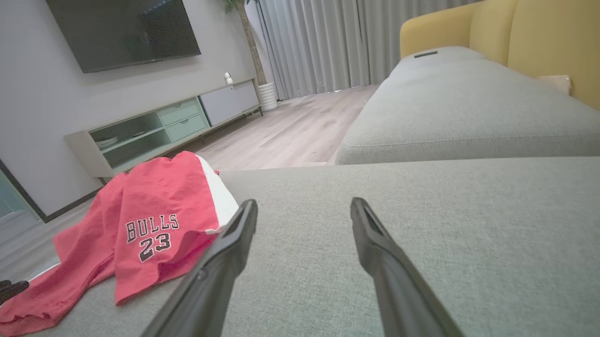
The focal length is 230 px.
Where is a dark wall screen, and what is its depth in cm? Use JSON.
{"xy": [122, 31], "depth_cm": 186.7}
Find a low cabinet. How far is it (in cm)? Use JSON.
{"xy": [163, 128], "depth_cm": 198.9}
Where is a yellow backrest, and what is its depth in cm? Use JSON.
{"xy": [515, 32], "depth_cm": 100.1}
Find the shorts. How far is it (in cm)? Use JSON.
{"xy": [155, 201], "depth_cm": 30.6}
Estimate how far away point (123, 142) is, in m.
1.74
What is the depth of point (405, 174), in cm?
31.4
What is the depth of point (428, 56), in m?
1.59
